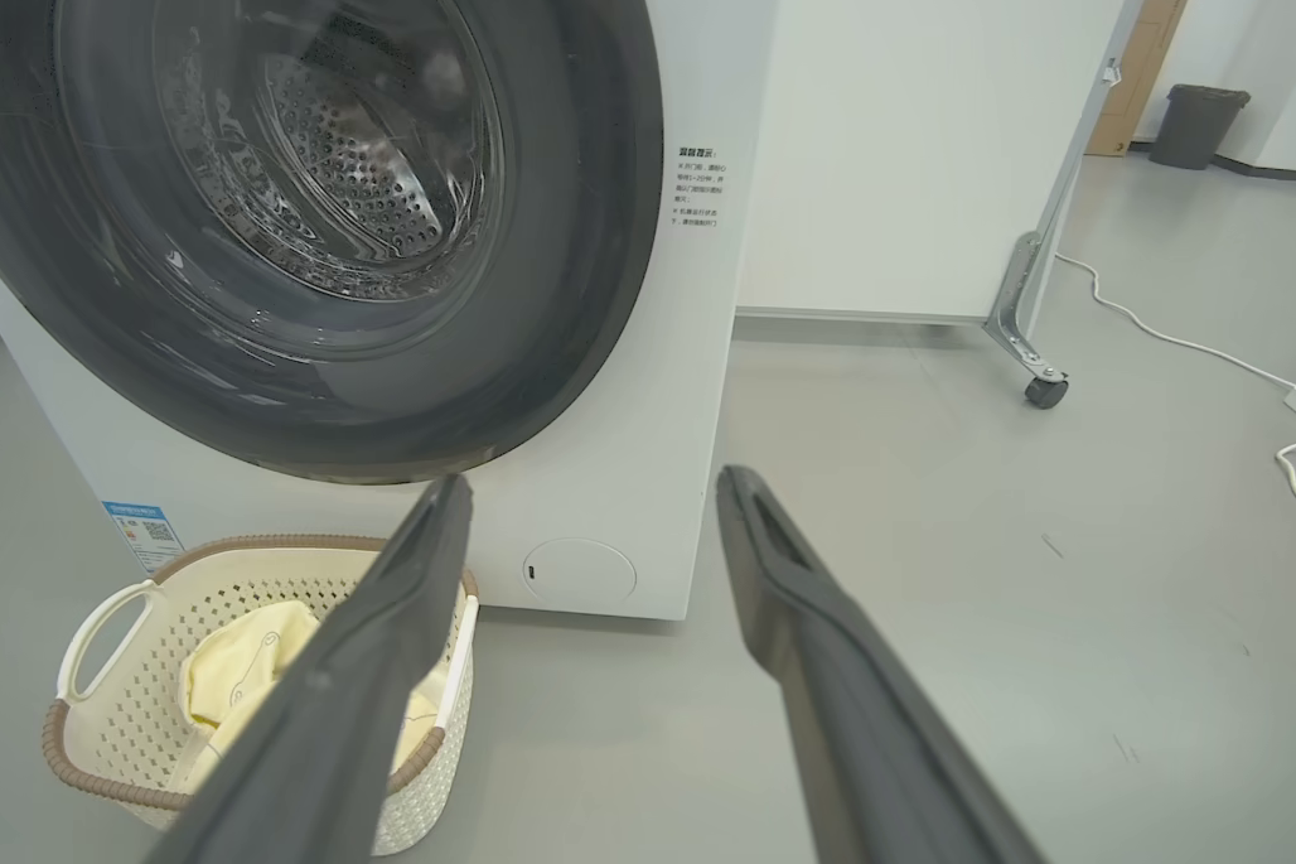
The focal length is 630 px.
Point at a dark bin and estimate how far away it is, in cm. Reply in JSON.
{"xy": [1199, 115], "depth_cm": 251.0}
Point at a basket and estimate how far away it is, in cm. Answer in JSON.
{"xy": [119, 735], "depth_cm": 46.7}
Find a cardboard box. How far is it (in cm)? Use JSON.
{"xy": [1137, 80], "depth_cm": 251.7}
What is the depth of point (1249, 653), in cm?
62.0
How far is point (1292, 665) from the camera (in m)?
0.608
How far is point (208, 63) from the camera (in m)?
0.406
